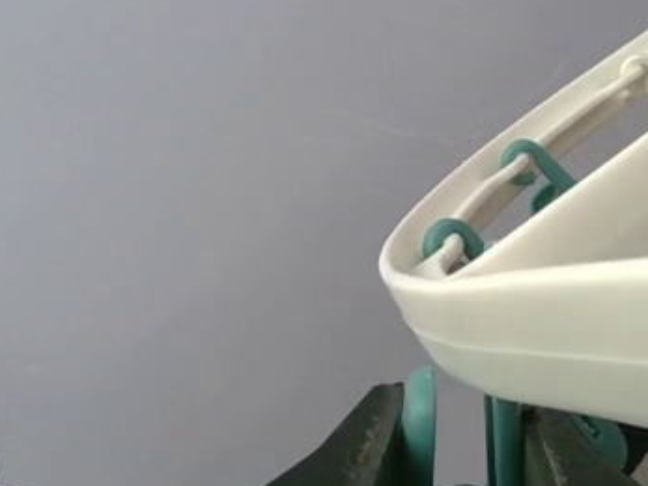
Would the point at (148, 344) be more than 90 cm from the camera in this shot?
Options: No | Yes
No
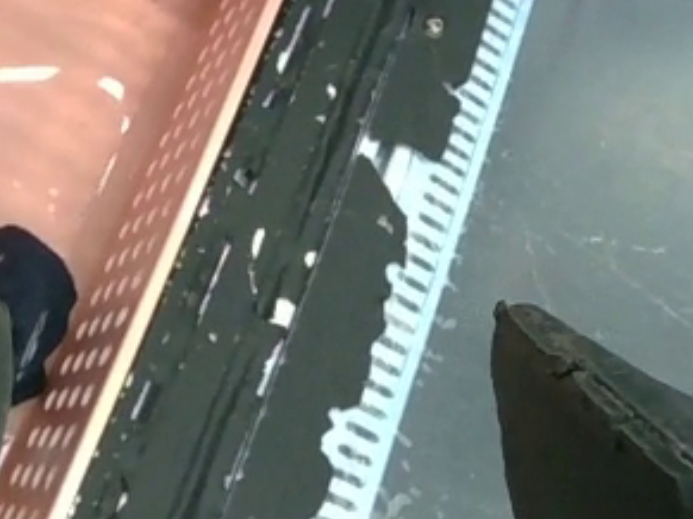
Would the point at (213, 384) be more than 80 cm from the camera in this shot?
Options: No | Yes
No
